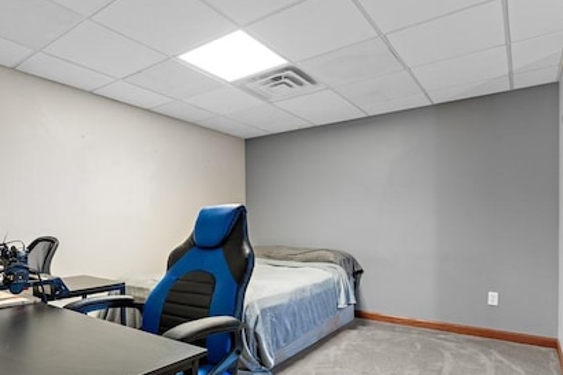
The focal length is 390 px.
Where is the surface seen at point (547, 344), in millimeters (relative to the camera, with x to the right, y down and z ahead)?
(2331, 1398, 3619)

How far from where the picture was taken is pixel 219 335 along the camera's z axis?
1.50m

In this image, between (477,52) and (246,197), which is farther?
(246,197)

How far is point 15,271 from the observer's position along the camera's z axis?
1.37 meters

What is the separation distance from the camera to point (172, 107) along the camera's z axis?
406cm

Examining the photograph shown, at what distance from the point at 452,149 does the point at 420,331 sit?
1890 mm

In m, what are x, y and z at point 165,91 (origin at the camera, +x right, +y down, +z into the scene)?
(-1.08, -0.88, 3.56)

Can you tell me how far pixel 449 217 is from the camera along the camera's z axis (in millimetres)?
4156

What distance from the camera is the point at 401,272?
14.3ft

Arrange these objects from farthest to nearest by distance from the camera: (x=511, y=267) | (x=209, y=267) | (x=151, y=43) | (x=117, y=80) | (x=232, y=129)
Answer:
(x=232, y=129) > (x=511, y=267) > (x=117, y=80) > (x=151, y=43) > (x=209, y=267)

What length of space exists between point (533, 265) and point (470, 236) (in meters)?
0.56

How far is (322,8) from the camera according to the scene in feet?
7.71

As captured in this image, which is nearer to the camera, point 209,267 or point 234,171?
point 209,267

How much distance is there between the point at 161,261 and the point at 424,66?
3202 millimetres

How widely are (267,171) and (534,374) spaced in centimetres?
358

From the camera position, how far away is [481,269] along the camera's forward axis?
3.97 meters

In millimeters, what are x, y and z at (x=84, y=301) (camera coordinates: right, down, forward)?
(-838, 484, 1547)

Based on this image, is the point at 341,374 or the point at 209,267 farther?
the point at 341,374

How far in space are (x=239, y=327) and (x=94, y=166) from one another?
2740 mm

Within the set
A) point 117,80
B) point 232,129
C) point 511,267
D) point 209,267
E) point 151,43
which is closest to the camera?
point 209,267

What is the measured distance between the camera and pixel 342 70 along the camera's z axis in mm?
3262

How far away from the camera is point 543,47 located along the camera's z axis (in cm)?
302

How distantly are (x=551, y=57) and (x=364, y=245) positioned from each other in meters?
2.41
